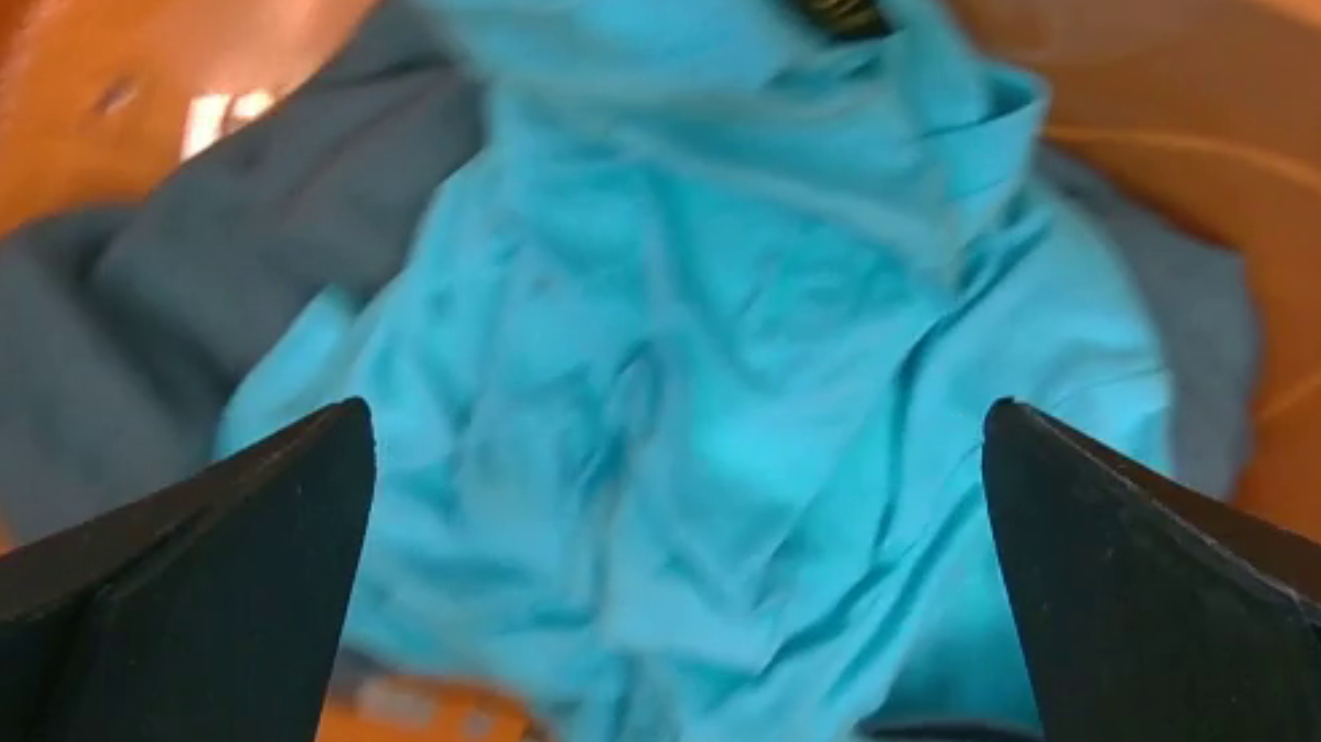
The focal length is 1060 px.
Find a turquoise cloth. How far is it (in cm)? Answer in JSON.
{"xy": [684, 356], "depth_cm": 25.0}
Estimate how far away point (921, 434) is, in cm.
26.9
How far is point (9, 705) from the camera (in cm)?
7.0
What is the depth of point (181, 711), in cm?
9.3
